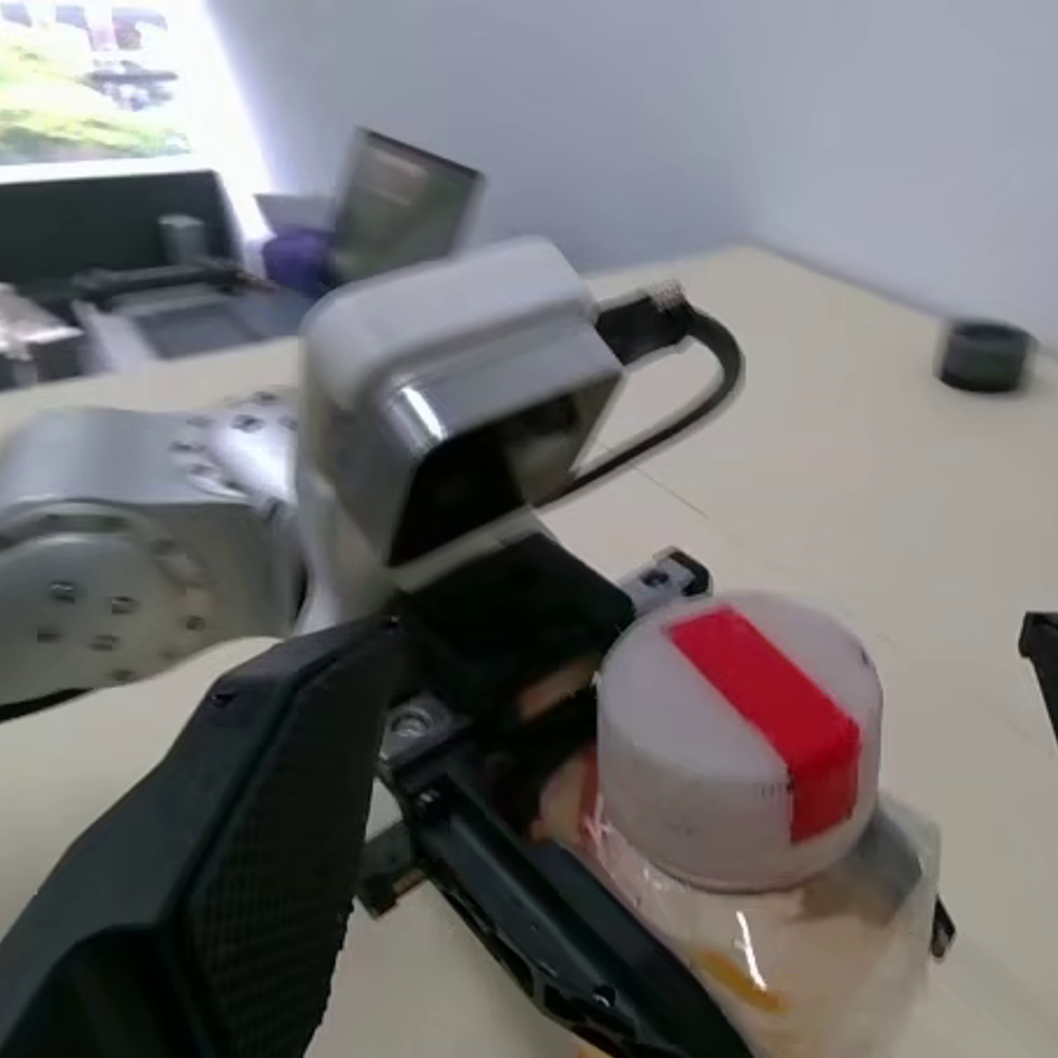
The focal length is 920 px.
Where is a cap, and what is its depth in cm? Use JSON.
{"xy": [739, 700], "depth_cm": 12.3}
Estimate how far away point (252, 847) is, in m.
0.07
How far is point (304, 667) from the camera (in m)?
0.08
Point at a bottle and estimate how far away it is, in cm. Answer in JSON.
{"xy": [723, 805], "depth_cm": 11.5}
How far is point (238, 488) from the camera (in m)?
0.21
